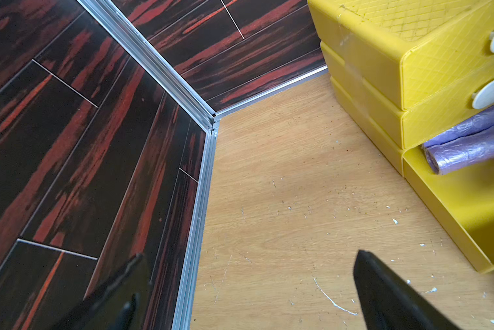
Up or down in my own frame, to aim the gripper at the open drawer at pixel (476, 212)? down
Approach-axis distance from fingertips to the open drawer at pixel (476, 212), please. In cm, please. 14.5cm
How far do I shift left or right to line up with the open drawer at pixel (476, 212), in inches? 11.4in to the right
